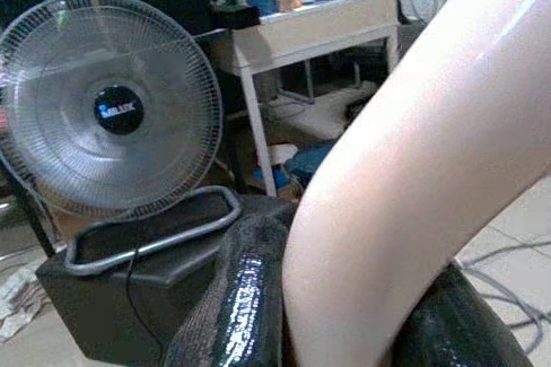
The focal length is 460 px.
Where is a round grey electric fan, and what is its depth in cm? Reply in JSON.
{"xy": [102, 96], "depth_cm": 86.2}
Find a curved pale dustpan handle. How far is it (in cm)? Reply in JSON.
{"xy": [79, 269], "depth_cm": 93.9}
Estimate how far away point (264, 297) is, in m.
0.067
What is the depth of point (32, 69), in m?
0.824
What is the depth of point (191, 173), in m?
0.995
